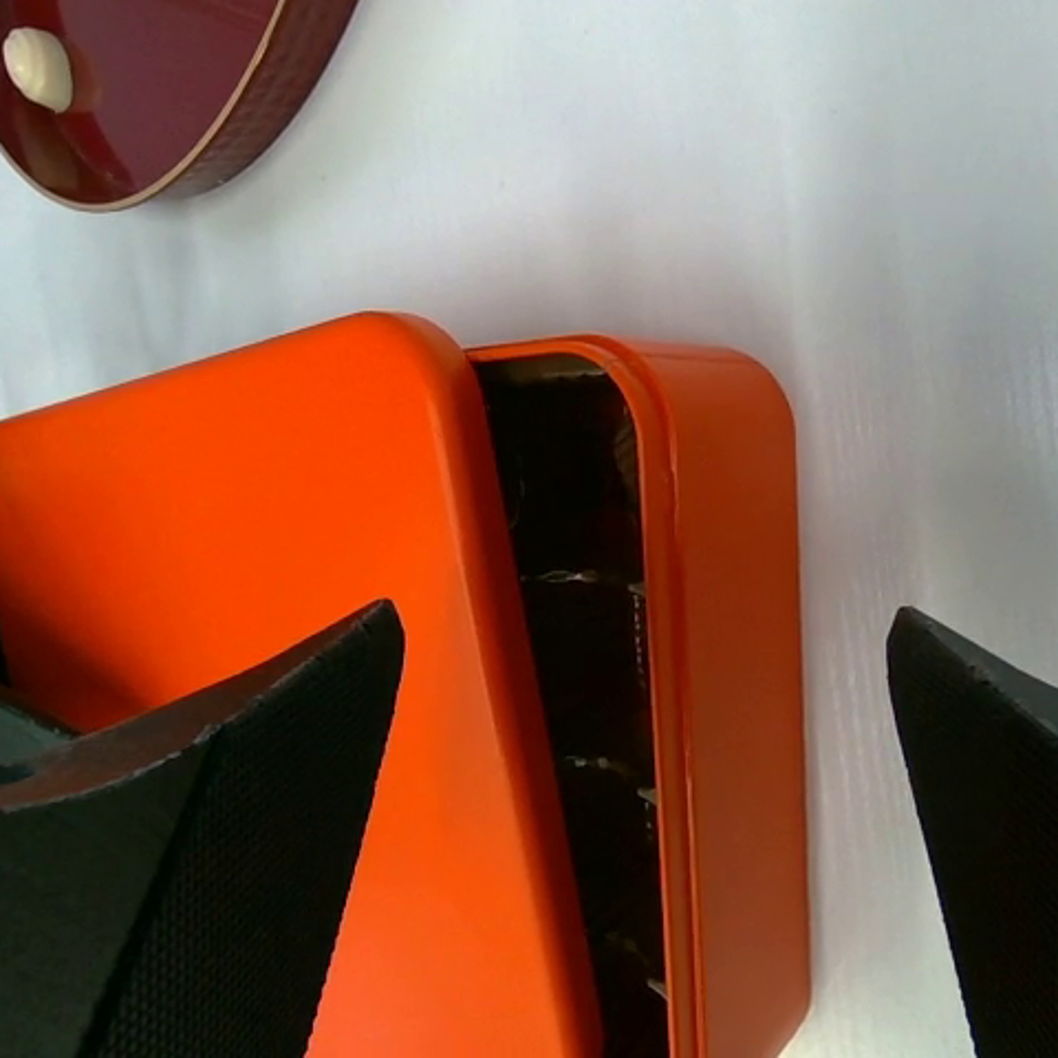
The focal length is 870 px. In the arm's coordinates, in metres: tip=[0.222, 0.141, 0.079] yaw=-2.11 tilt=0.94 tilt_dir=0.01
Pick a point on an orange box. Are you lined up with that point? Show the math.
Orange box: at (181, 519)
Going straight down, the gripper lands at: (680, 620)
Gap right in the image ≈ -0.123 m
Gap up in the image ≈ 0.014 m
Image right, in the arm's axes = (cos(yaw), sin(yaw)) = (cos(-2.11), sin(-2.11)) = (-0.513, -0.858)
Image up, in the arm's axes = (-sin(yaw), cos(yaw)) = (0.858, -0.513)
Move = gap right × image right + gap up × image up = -0.123 × (-0.513, -0.858) + 0.014 × (0.858, -0.513) = (0.075, 0.098) m
Goal = tip + move = (0.222, 0.141) + (0.075, 0.098) = (0.297, 0.239) m
Length of the move = √(0.075² + 0.098²) = 0.123 m
Lined up (within 0.02 m)? 0.123 ≥ 0.02, so no
